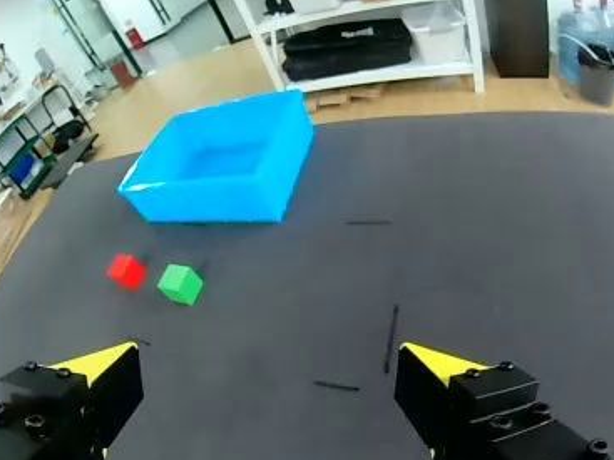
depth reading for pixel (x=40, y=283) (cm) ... 47.6
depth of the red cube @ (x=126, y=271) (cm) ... 38.4
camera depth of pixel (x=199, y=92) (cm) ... 264.9
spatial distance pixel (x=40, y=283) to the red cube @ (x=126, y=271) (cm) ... 25.8
